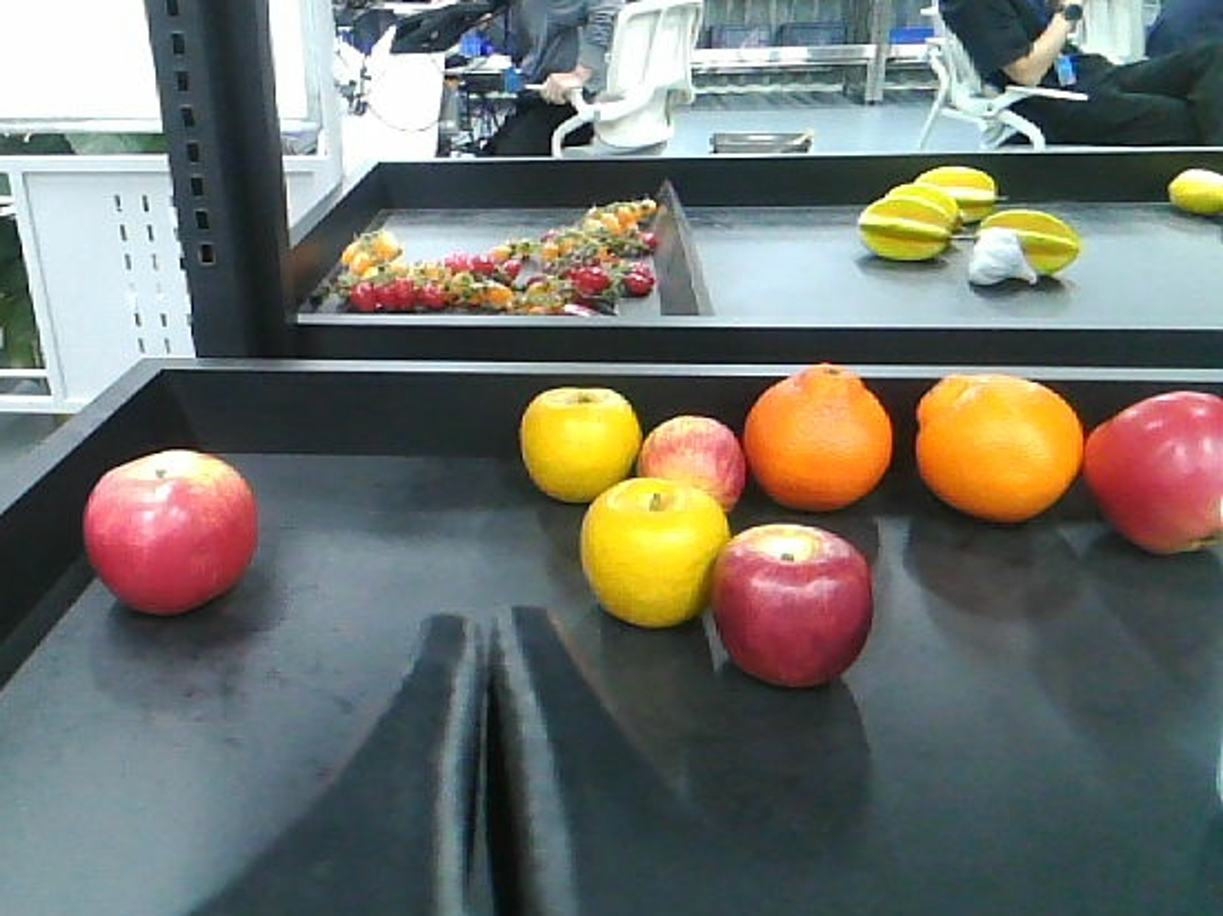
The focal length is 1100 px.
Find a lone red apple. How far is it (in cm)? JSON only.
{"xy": [172, 532], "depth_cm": 60.5}
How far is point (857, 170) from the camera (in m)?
1.52
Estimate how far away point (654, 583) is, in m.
0.59
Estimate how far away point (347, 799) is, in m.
0.08
